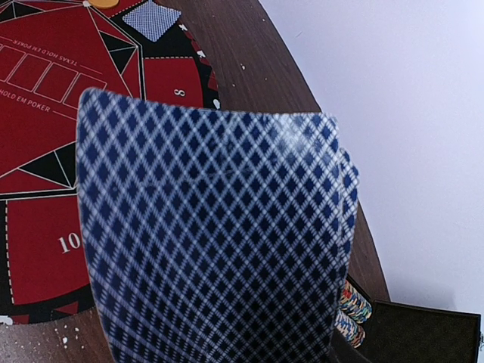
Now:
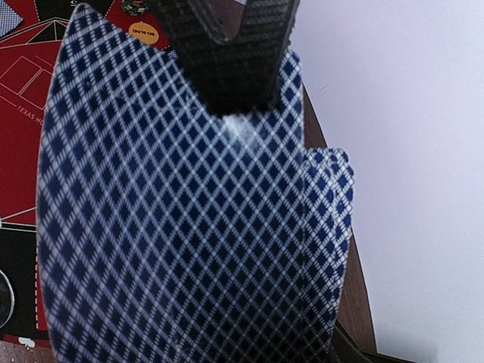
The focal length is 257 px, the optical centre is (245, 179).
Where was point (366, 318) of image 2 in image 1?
[376, 267]
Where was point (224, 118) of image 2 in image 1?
moved
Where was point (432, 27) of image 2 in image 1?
out of view
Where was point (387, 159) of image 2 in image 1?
[374, 96]
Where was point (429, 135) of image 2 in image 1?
[414, 65]
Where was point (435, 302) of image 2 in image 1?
[446, 242]
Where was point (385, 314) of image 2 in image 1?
[395, 260]
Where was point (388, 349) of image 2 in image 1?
[402, 295]
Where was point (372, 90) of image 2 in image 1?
[348, 28]
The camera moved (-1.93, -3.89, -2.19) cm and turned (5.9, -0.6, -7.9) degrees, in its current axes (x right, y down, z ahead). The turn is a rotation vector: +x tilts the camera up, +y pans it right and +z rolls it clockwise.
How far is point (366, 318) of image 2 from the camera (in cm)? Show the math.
Same point in image 1: (376, 267)
Lens distortion: too large to triangulate
Depth ≈ 44.9 cm
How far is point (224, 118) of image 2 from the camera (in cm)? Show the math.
Same point in image 1: it moved, so can't triangulate
Depth ≈ 5.9 cm
